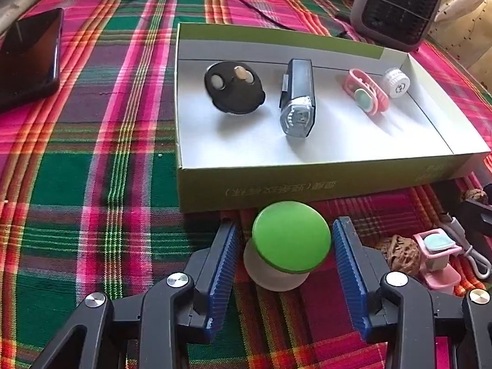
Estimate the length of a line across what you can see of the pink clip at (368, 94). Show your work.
Actual size ≈ 4.6 cm
Endpoints: (348, 73), (383, 111)
Size in the image = √((383 - 348)² + (111 - 73)²) = 52 px
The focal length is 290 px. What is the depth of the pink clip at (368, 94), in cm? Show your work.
Distance from the camera = focal length × actual size / size in the image = 290 × 4.6 / 52 = 25.7 cm
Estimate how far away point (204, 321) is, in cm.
6.6
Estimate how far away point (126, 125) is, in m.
0.16
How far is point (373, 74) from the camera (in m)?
0.29
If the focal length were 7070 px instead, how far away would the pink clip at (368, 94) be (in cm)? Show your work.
Distance from the camera = focal length × actual size / size in the image = 7070 × 4.6 / 52 = 625.4 cm
